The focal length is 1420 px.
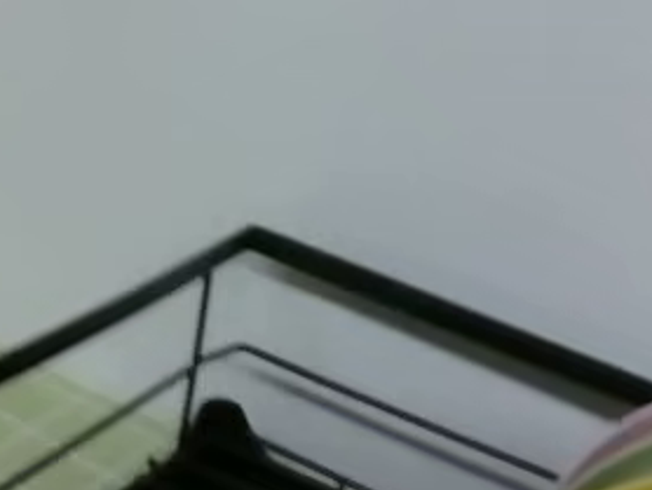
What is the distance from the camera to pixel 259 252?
2.011 ft

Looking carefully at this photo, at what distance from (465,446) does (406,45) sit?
17.3 cm

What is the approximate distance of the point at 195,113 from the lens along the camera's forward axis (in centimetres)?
61.9

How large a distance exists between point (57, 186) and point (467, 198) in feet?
0.666

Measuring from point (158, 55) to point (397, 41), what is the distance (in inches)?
4.36

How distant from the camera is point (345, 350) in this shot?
2.059ft

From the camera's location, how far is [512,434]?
0.605 meters

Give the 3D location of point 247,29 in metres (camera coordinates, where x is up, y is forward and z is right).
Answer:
(0.090, 0.596, -0.033)

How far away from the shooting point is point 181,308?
0.660 meters

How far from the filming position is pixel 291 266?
0.608 metres

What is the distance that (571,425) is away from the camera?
0.591 meters

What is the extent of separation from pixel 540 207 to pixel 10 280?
0.904ft

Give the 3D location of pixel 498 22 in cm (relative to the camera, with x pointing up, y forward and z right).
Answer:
(8.3, 54.9, 6.3)

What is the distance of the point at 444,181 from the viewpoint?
576 mm

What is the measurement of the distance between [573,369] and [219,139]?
0.579 ft

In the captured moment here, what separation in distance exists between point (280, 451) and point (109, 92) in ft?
0.591

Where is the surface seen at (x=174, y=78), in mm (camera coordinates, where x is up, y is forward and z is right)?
(72, 618, -65)

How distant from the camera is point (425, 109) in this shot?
572 millimetres
